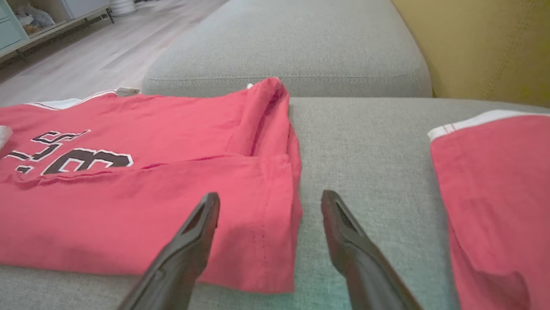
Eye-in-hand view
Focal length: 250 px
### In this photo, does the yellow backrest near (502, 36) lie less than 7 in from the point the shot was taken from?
No

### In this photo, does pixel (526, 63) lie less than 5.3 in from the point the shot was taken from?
No

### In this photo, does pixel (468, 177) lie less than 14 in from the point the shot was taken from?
Yes

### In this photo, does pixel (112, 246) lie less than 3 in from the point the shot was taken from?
No

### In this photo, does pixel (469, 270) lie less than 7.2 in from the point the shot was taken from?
Yes

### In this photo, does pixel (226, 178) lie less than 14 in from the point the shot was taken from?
Yes

